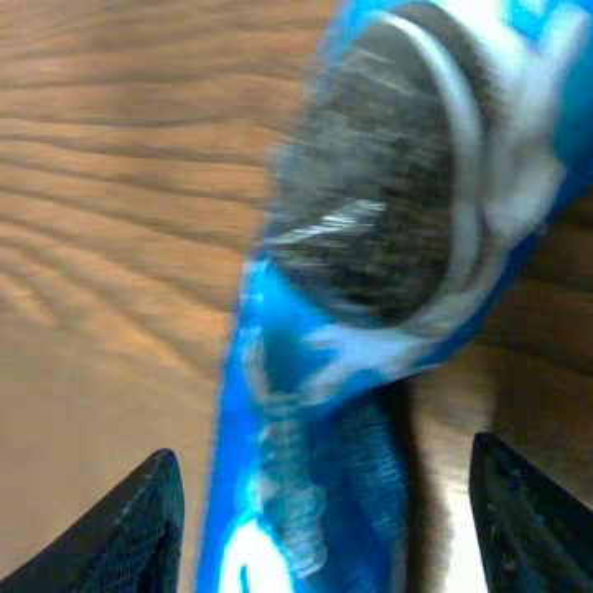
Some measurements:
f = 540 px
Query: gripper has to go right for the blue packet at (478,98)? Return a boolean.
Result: true
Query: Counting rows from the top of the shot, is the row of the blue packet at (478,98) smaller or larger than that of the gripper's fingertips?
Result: smaller
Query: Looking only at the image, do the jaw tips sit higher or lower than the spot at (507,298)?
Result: lower
